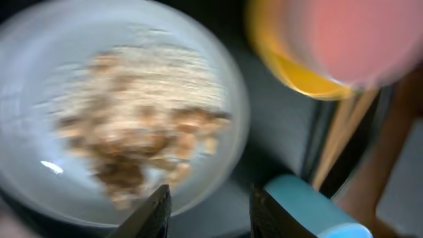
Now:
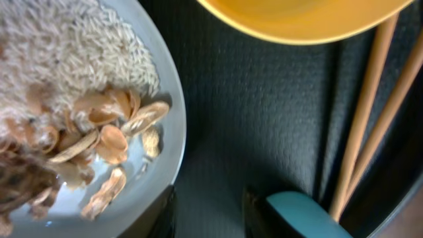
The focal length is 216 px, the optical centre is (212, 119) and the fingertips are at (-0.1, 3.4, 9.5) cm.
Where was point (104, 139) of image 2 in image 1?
[182, 143]
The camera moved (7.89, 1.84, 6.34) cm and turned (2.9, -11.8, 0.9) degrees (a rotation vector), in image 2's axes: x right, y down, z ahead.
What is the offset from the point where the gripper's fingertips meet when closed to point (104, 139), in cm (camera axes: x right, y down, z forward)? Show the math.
Same point in image 1: (182, 143)
Lens distortion: small
With the camera's turn undone = (182, 143) rotated by (-2.9, 11.8, -0.9) degrees = (227, 154)
Disparity in x = 227 - 104 = 123 px
Pixels from centre = 227 - 212 = 15 px
Depth = (focal length × move right - pixels from centre × move ahead) / disparity = (216 × 7.89 - 15 × 6.34) / 123 = (1704.24 - 95.1) / 123 = 1609.14 / 123 = 13.1 cm
Right of the camera = (x - centre x) × depth / focal length = (104 - 212) × 13.1 / 216 = -6.5 cm
Down from the camera = (y - centre y) × depth / focal length = (139 - 119) × 13.1 / 216 = 1.2 cm
Offset = (right, down, depth) - fingertips = (-6.5, 1.2, 13.1) - (-0.1, 3.4, 9.5) = (-6.4, -2.2, 3.6) cm
Is that point where the fingertips would close? no
